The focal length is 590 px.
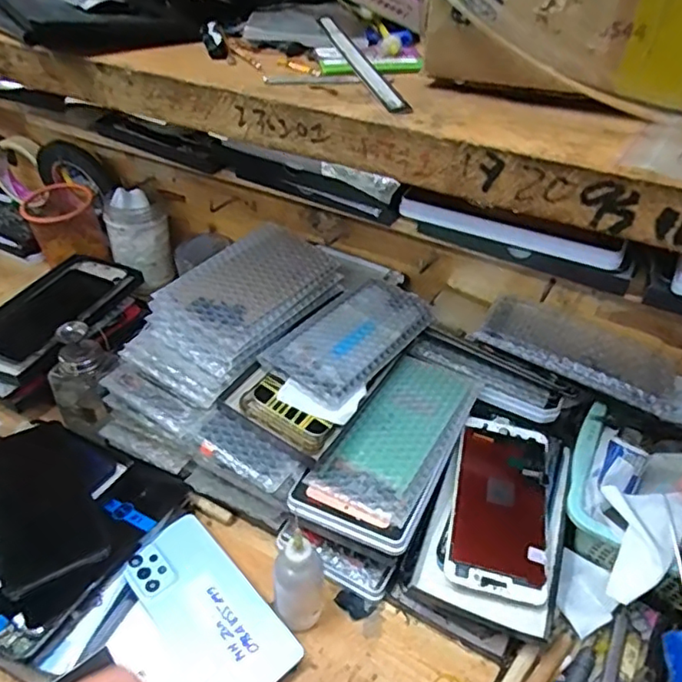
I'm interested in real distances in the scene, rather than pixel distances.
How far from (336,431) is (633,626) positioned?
27.4 cm

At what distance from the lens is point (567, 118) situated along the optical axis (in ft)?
0.612

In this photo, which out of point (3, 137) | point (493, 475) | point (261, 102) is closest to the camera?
point (261, 102)

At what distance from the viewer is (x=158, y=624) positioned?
440 mm

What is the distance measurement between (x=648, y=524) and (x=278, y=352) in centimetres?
31.5

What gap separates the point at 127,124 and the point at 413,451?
1.524ft

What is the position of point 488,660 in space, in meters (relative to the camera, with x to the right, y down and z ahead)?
(0.110, 0.240, 0.440)

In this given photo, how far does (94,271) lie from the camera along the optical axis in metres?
0.710

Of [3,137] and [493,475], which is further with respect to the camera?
[3,137]

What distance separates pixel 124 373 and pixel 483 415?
32.4 cm

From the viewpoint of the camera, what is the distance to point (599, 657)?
43.5 centimetres

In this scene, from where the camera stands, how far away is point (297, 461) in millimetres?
463

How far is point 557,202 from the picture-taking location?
0.561 ft

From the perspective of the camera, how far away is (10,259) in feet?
2.625

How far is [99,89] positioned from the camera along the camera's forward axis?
23.4 centimetres

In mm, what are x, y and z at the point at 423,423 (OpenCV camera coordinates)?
(71, 71, 502)

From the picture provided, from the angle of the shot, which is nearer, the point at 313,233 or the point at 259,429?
the point at 259,429

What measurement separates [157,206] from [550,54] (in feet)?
1.988

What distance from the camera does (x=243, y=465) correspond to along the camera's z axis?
1.489 ft

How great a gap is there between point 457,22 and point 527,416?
15.98 inches

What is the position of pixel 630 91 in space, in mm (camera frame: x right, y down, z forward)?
(88, -76, 179)

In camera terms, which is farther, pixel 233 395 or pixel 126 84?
pixel 233 395

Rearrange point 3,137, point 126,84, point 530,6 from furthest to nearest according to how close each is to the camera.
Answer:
point 3,137, point 126,84, point 530,6
